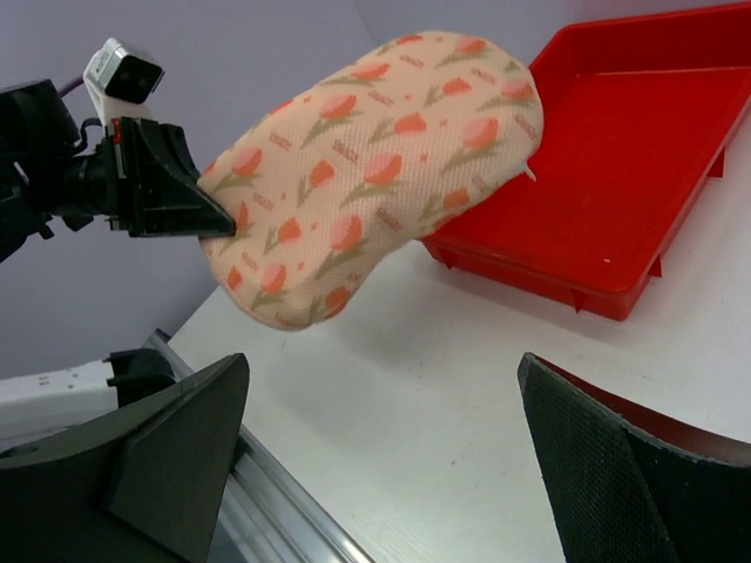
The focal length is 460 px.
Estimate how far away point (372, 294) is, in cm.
64.2
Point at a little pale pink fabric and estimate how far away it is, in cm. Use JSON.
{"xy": [397, 143], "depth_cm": 33.0}
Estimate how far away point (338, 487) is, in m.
0.488
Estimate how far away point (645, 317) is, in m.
0.442
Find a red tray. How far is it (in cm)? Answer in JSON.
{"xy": [645, 94], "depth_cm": 62.2}
